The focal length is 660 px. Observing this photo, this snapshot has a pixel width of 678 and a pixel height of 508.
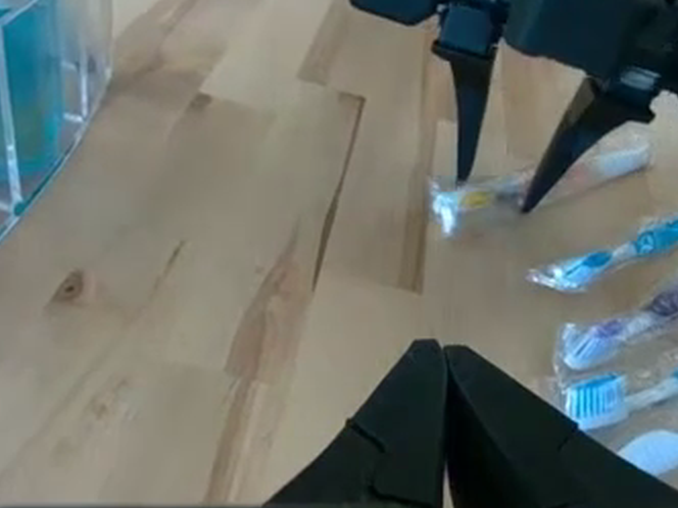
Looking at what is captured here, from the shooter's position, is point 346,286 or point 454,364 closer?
point 454,364

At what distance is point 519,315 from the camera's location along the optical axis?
0.26 m

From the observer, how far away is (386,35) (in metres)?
0.45

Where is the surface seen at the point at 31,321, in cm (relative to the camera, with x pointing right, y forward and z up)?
(-9.6, 21.4, -2.1)

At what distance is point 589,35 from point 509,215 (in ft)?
0.35

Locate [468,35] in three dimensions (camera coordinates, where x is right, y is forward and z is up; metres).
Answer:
(0.057, 0.286, 0.095)

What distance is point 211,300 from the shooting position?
0.23 metres

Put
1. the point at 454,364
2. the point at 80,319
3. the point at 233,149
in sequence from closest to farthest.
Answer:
the point at 454,364 < the point at 80,319 < the point at 233,149

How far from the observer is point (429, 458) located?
67 millimetres

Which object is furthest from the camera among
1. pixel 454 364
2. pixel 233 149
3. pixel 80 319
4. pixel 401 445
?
pixel 233 149

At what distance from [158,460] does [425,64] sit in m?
0.32

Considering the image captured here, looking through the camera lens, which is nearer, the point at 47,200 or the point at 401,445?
the point at 401,445

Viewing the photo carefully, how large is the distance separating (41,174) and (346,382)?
0.14 meters

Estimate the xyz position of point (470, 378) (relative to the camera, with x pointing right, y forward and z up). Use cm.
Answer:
(1.8, 9.0, -1.7)

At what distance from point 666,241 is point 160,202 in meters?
0.24

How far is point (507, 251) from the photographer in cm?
29.2

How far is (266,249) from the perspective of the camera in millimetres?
259

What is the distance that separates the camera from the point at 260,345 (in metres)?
0.22

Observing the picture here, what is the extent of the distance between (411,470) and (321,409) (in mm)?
148

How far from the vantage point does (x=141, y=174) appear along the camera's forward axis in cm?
28.0

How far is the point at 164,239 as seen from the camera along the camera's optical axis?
25.3cm

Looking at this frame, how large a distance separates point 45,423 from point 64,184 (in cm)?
10.8

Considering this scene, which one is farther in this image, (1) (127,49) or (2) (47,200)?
(1) (127,49)
